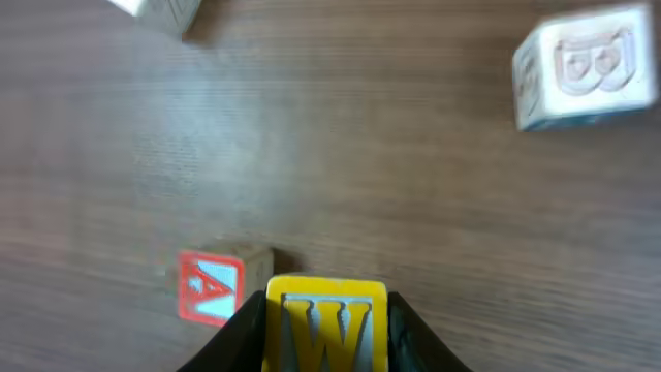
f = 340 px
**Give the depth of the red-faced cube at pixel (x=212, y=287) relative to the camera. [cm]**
That's 13.9 cm.

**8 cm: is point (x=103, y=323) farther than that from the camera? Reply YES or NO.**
YES

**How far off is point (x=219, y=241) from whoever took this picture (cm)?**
Roughly 17.2 cm from the viewpoint.

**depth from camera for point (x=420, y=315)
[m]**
Maybe 0.147 m.

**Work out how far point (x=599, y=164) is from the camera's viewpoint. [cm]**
Depth: 12.9 cm.

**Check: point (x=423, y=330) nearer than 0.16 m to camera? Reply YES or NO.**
YES

